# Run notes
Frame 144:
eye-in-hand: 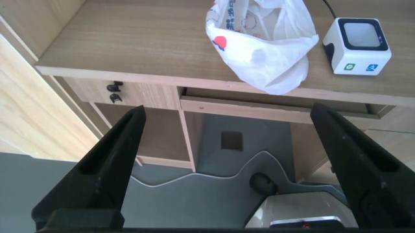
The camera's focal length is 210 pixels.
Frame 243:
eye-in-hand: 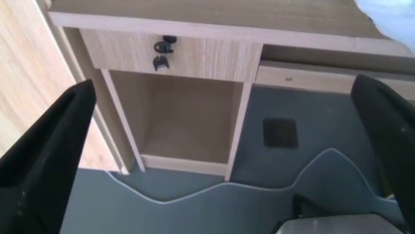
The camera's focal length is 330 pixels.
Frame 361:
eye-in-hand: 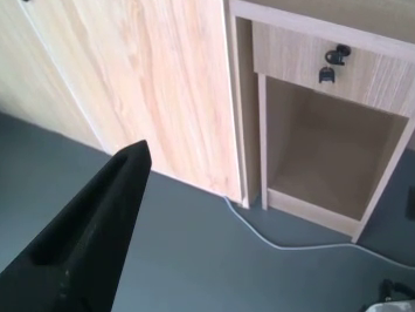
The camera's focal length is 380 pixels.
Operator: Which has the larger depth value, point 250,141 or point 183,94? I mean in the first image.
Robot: That's point 250,141.
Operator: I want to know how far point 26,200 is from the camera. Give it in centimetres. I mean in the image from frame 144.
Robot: Somewhere near 98.9 cm.
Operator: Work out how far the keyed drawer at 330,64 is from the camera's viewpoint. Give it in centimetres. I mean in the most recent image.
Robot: About 54.8 cm from the camera.
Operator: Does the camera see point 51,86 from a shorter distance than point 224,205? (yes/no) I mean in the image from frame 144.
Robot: Yes.
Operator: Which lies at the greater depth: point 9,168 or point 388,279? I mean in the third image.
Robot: My answer is point 9,168.
